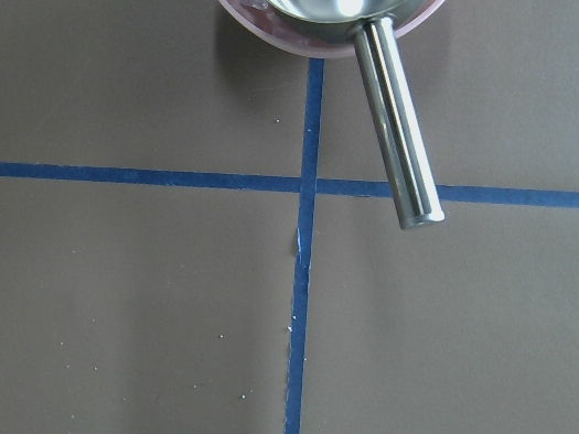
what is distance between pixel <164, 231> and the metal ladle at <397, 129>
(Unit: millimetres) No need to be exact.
181 mm
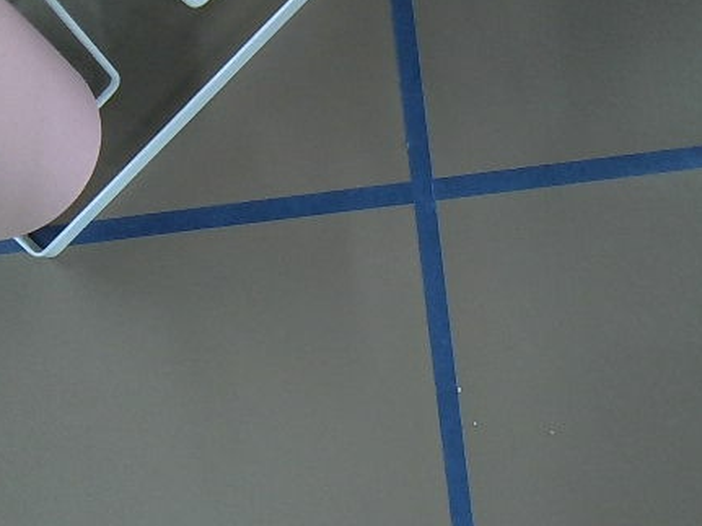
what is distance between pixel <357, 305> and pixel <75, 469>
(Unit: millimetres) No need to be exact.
149 mm
